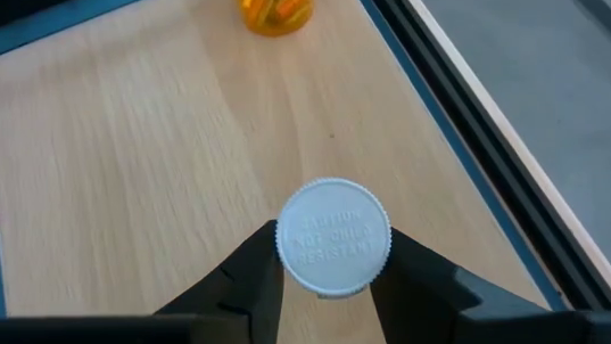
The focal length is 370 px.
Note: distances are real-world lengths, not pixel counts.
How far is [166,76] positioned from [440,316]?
0.165 metres

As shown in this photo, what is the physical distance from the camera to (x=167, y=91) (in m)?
0.178

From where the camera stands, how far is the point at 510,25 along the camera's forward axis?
51.15 inches

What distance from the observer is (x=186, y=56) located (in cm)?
18.5

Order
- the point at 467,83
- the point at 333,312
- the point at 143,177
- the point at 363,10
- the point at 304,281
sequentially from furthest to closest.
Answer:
the point at 467,83
the point at 363,10
the point at 143,177
the point at 333,312
the point at 304,281

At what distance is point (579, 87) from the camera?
1.199 m

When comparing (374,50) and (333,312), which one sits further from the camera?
(374,50)

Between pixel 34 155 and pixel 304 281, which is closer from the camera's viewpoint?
pixel 304 281

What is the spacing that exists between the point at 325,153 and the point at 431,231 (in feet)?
0.175

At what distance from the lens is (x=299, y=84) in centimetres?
17.3

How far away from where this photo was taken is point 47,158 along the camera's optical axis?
0.171m

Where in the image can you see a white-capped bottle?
[332, 235]

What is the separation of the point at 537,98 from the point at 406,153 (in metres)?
1.271

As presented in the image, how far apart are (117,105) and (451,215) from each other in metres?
0.159

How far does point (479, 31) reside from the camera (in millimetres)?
1299

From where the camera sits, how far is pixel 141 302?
0.145 metres

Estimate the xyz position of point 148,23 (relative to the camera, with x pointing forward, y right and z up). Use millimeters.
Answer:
(194, -83, 78)

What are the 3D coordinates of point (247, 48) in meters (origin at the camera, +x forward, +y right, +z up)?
(0.183, -0.029, 0.061)
